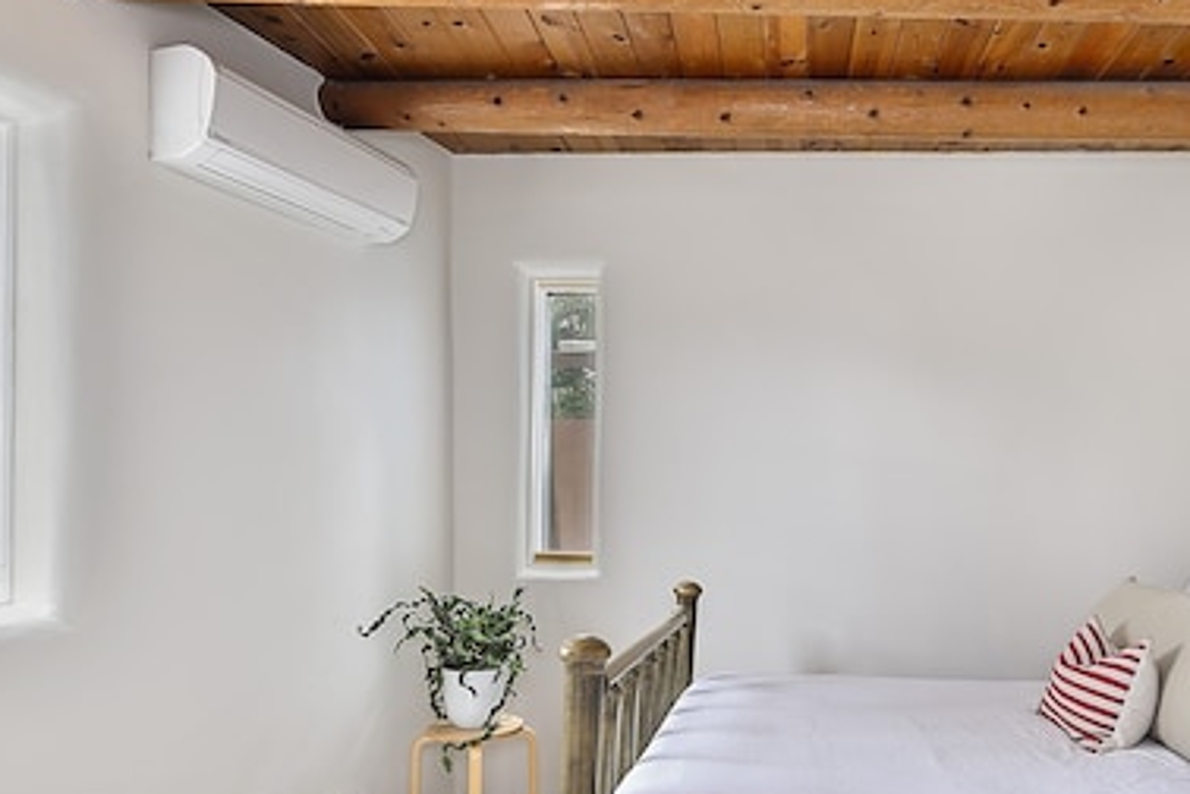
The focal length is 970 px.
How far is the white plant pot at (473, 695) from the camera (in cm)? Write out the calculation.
Endpoints: (439, 689), (506, 689)
Real size ≈ 21.4 cm
Size in pixels = 506 - 439 = 67 px
Depth = focal length * real size / size in pixels = 970 * 21.4 / 67 = 309.8 cm
